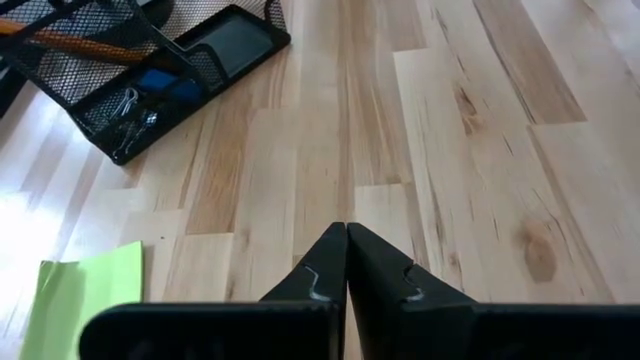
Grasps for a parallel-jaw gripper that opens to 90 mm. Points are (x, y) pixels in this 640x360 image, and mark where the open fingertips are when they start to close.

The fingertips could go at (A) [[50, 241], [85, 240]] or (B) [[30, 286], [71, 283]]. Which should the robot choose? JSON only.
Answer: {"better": "B", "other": "misses"}

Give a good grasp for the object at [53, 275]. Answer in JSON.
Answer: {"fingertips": [[29, 285], [72, 283]]}

